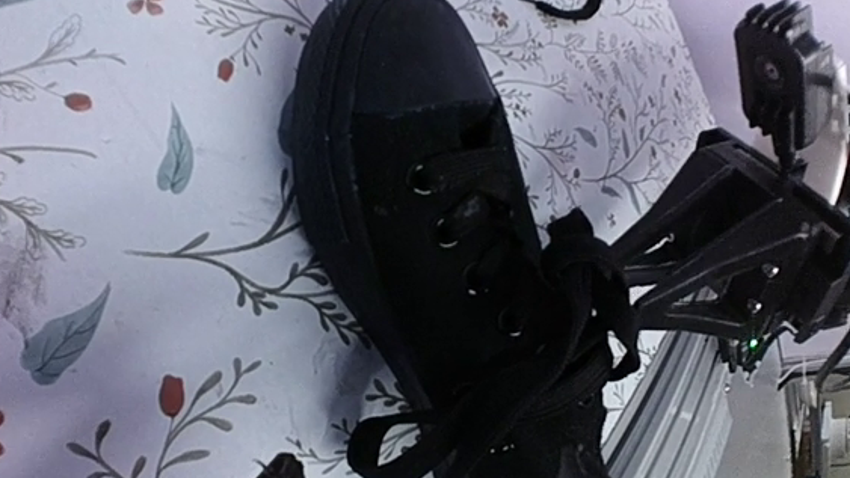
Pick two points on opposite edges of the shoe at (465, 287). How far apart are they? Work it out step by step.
Real span ≈ 8.1 cm
Edges: (351, 310), (611, 259)
Span in the image = √((611 - 351)² + (310 - 259)²) = 265 px
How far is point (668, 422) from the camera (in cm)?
32.5
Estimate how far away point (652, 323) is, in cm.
18.6
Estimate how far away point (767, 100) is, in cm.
17.3
